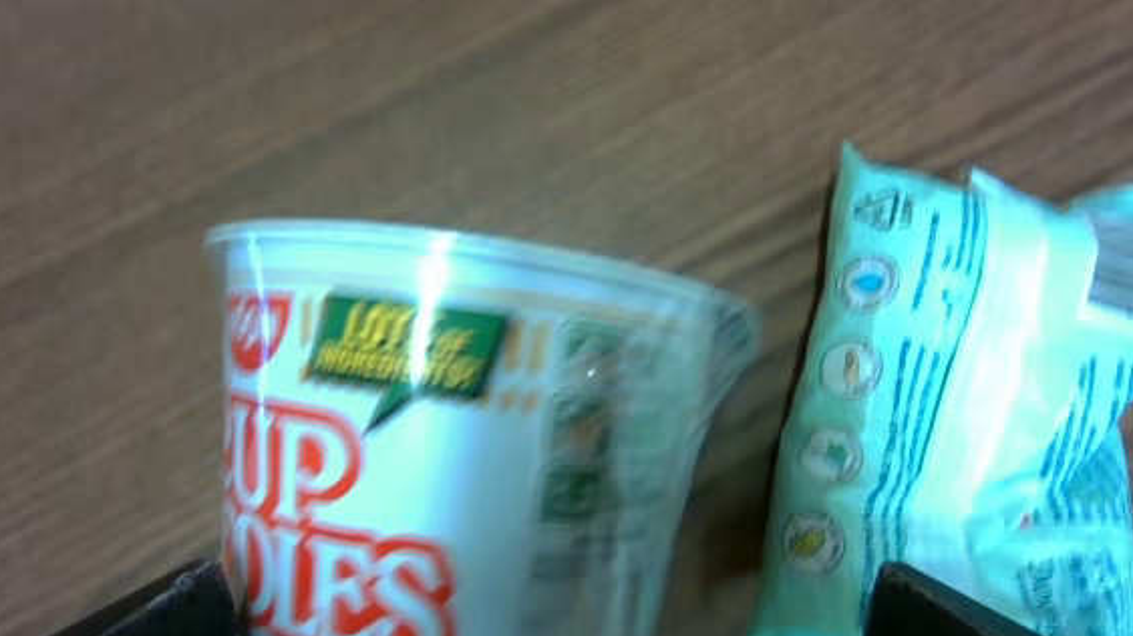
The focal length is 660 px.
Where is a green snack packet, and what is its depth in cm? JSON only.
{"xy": [999, 312], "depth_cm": 12.6}
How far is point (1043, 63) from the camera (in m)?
0.173
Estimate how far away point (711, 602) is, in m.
0.158
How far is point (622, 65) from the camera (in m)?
0.184
